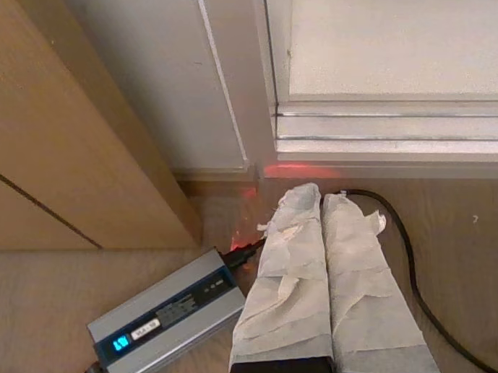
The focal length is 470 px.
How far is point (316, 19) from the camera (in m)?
0.809
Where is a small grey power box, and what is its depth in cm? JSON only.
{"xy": [172, 316], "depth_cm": 67.4}
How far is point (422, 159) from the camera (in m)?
0.736
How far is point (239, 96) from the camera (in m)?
0.577
